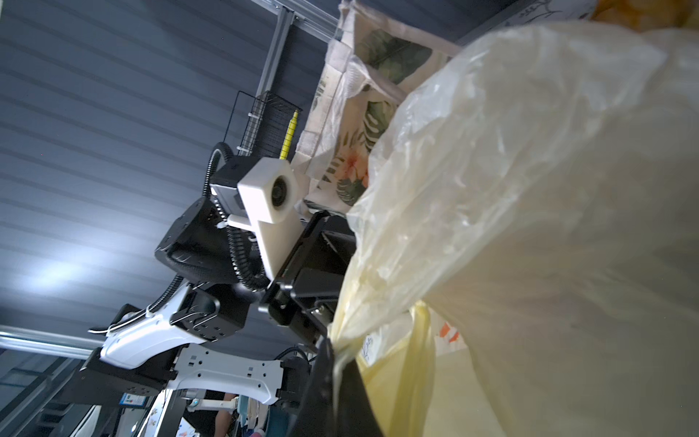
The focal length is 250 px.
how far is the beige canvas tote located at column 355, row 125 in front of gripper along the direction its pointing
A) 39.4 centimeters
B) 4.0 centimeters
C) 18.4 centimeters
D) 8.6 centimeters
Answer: C
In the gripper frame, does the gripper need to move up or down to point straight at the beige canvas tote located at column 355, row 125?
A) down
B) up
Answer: B
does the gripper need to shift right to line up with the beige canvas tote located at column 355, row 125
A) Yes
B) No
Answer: A
